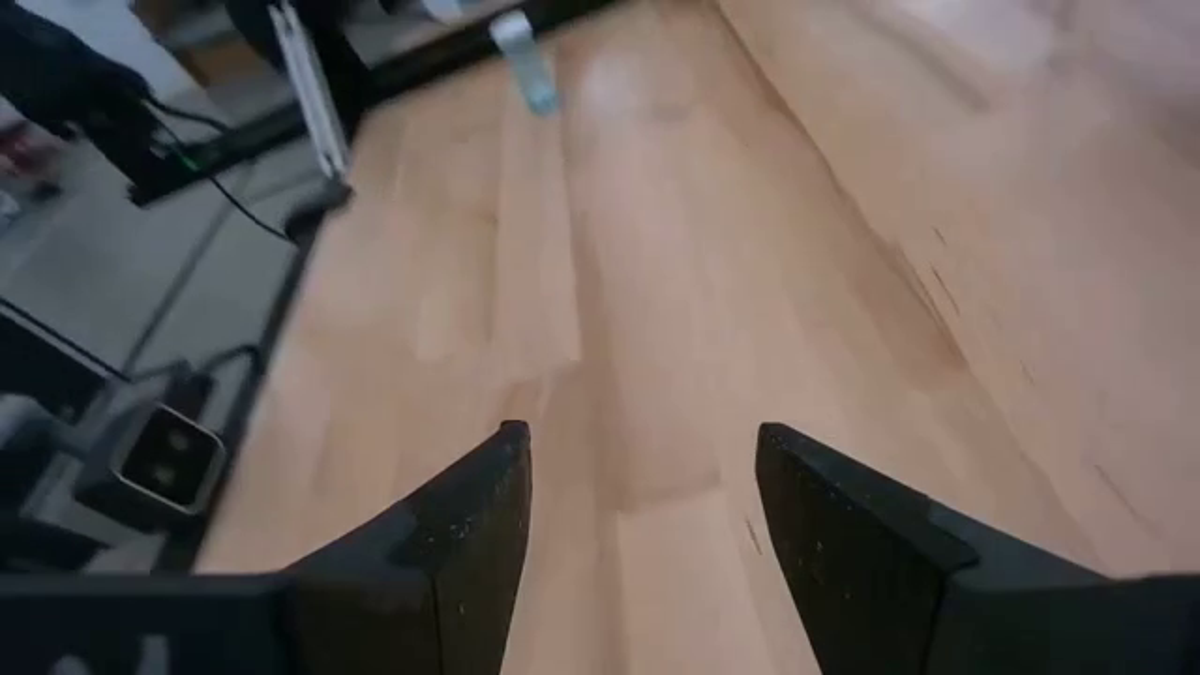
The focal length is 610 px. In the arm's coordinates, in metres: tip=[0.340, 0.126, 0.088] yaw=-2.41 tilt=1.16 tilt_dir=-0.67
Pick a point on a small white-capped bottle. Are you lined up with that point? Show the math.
Small white-capped bottle: at (510, 27)
Spot straight below the gripper: (757, 633)
Gap right in the picture ≈ -0.089 m
Gap up in the picture ≈ 0.385 m
Picture right, in the arm's axes = (cos(yaw), sin(yaw)) = (cos(-2.41), sin(-2.41)) = (-0.744, -0.668)
Picture up, in the arm's axes = (-sin(yaw), cos(yaw)) = (0.668, -0.744)
Move = gap right × picture right + gap up × picture up = -0.089 × (-0.744, -0.668) + 0.385 × (0.668, -0.744) = (0.323, -0.227) m
Goal = tip + move = (0.340, 0.126) + (0.323, -0.227) = (0.663, -0.101) m
Length of the move = √(0.323² + (-0.227)²) = 0.395 m
Lined up (within 0.02 m)? 0.395 ≥ 0.02, so no
